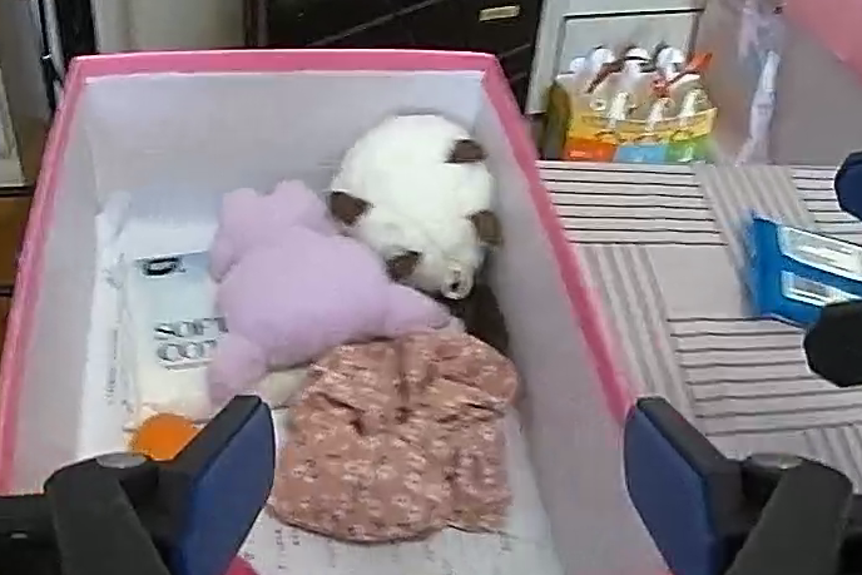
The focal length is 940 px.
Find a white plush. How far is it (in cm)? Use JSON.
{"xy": [417, 198], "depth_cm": 42.6}
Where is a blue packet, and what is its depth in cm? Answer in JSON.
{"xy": [825, 273], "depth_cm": 50.5}
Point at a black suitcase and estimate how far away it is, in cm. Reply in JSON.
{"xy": [399, 4], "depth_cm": 105.3}
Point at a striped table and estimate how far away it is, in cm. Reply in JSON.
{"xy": [687, 355], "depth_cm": 46.4}
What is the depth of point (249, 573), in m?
0.316
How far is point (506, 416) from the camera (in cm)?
41.4
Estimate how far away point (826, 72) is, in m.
1.293
